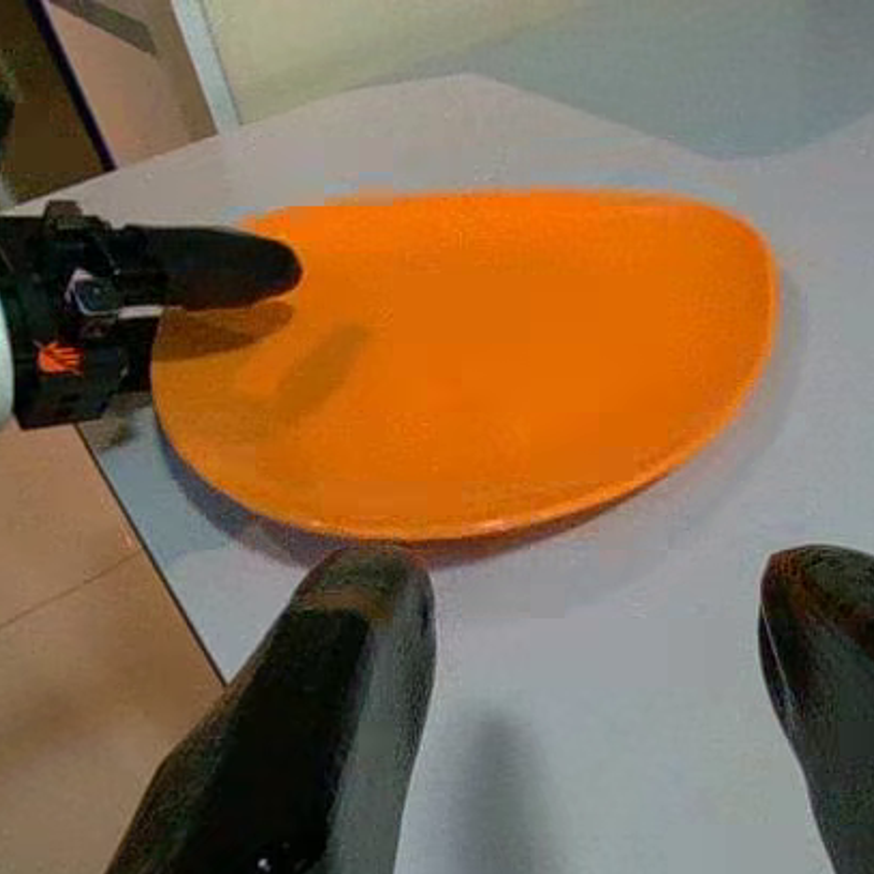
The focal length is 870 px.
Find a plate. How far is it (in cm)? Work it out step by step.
Location: (486, 344)
Edges: (153, 366), (763, 366)
Span in pixels = 763 - 153 = 610 px
Real span: about 20.6 cm
Depth = focal length * real span / span in pixels = 870 * 20.6 / 610 = 29.4 cm
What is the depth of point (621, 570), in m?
0.235
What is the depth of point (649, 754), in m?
0.196
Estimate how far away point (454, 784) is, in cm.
19.8
